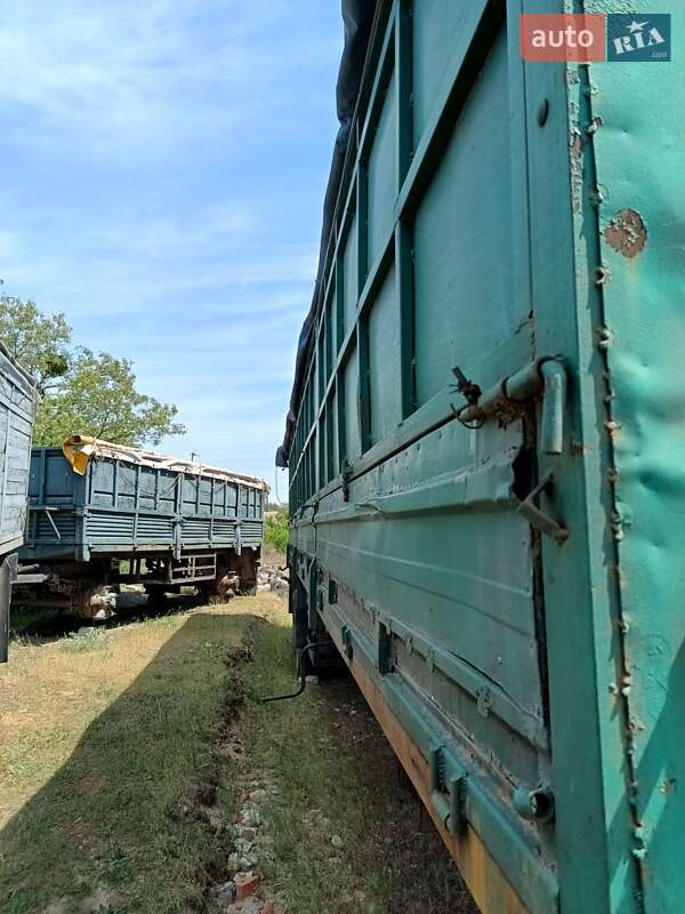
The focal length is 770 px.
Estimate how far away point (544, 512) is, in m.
1.55
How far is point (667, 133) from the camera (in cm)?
157.9
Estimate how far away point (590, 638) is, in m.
1.46
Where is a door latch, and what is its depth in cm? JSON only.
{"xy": [541, 514], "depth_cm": 152.4}
